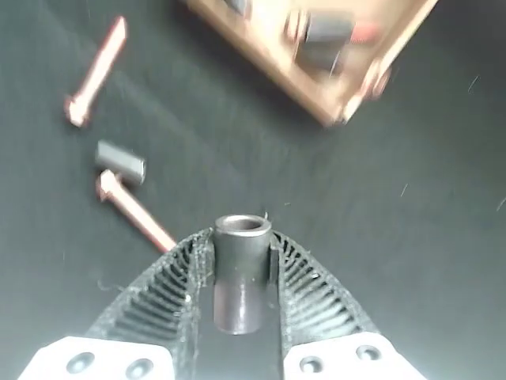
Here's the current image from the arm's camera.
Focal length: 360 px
**Question:** How wide does the dark sleeve at (241, 290) measure? I need it in centimetres.
**Answer:** Around 1.8 cm.

**Question:** I'm curious how long the dark sleeve at (241, 290) is. I need it in centimetres.
**Answer:** Around 4.0 cm.

**Question:** Depth of the dark sleeve at (241, 290) from the viewer? I need it in centimetres.
**Answer:** Around 11.7 cm.

